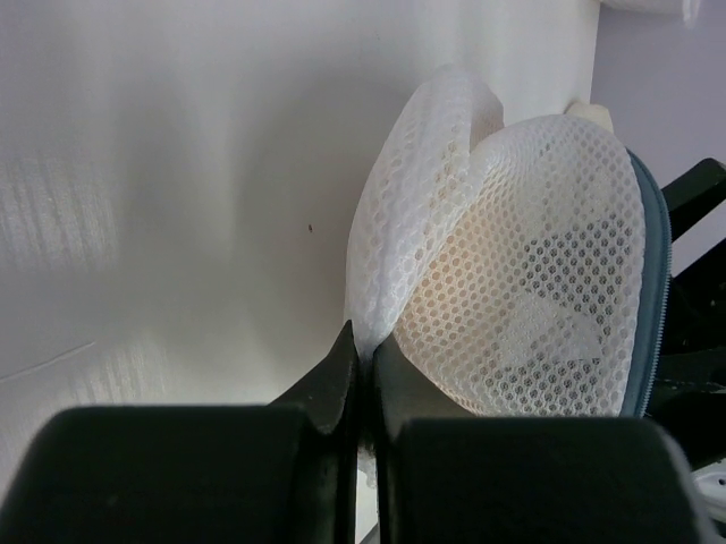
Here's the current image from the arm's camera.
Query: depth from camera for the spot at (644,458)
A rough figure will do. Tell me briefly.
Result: 3 centimetres.
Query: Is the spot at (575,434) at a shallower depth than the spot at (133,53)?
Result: Yes.
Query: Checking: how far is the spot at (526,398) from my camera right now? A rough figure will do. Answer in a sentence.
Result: I'd estimate 14 centimetres.
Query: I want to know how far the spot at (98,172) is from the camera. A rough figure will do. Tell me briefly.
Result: 13 centimetres or so.
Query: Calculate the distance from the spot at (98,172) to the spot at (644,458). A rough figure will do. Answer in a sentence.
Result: The distance is about 14 centimetres.
